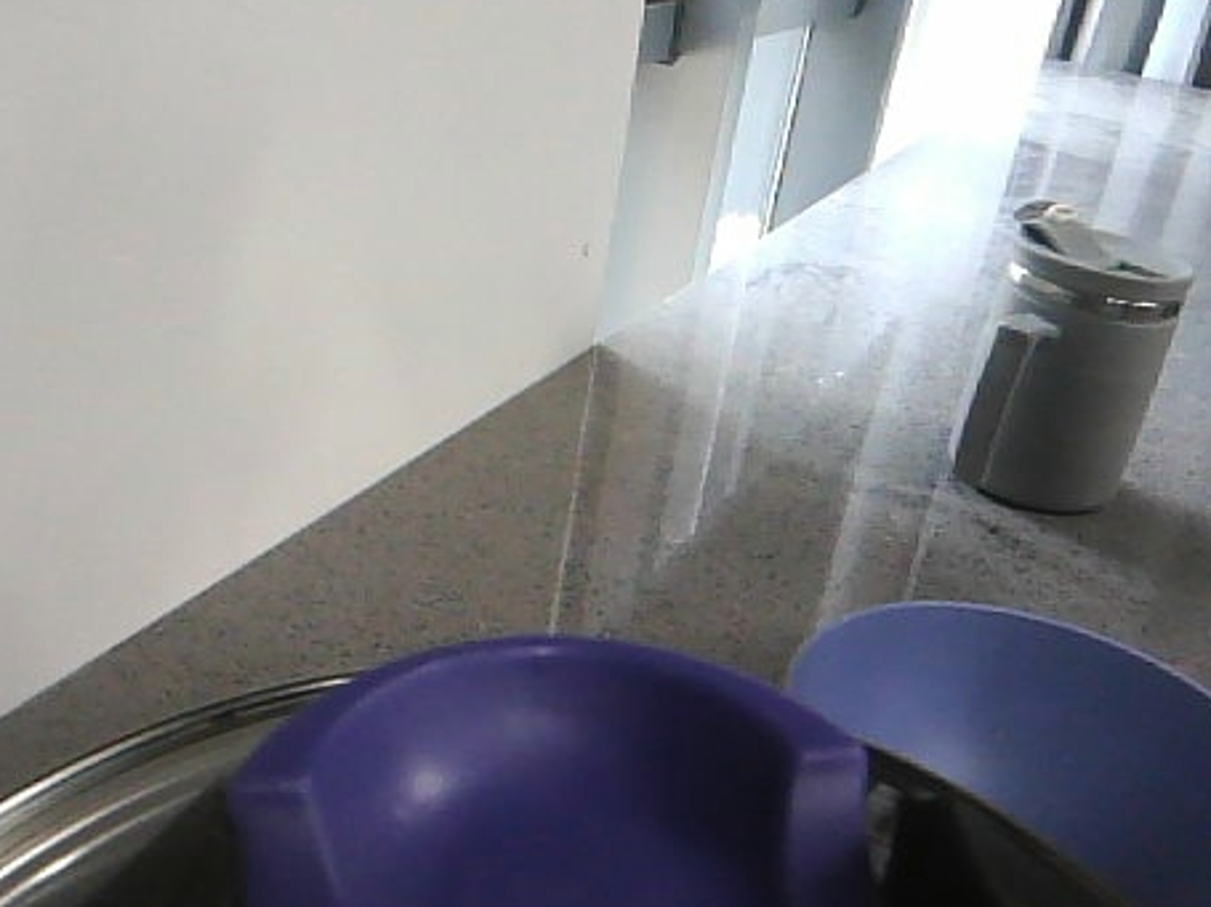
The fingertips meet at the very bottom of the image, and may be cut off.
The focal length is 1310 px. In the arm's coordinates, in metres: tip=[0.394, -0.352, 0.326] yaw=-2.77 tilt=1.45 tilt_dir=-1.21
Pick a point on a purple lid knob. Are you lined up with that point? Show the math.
Purple lid knob: at (589, 881)
Spot straight below the gripper: (585, 878)
Error right in the image ≈ 0.001 m
Error up in the image ≈ -0.007 m
Image right, in the arm's axes = (cos(yaw), sin(yaw)) = (cos(-2.77), sin(-2.77)) = (-0.932, -0.363)
Image up, in the arm's axes = (-sin(yaw), cos(yaw)) = (0.363, -0.932)
Move = error right × image right + error up × image up = 0.001 × (-0.932, -0.363) + (-0.007) × (0.363, -0.932) = (-0.003, 0.006) m
New position = tip + move = (0.394, -0.352) + (-0.003, 0.006) = (0.391, -0.346) m
Distance to move = √((-0.003)² + 0.006²) = 0.007 m
Lined up (within 0.02 m)? 0.007 < 0.02, so yes
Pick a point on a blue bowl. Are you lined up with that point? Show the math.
Blue bowl: at (1095, 743)
Spot straight below the gripper: (585, 878)
Error right in the image ≈ 0.191 m
Error up in the image ≈ 0.262 m
Image right, in the arm's axes = (cos(yaw), sin(yaw)) = (cos(-2.77), sin(-2.77)) = (-0.932, -0.363)
Image up, in the arm's axes = (-sin(yaw), cos(yaw)) = (0.363, -0.932)
Move = error right × image right + error up × image up = 0.191 × (-0.932, -0.363) + 0.262 × (0.363, -0.932) = (-0.083, -0.314) m
New position = tip + move = (0.394, -0.352) + (-0.083, -0.314) = (0.311, -0.666) m
Distance to move = √((-0.083)² + (-0.314)²) = 0.325 m
Lined up (within 0.02 m)? 0.325 ≥ 0.02, so no
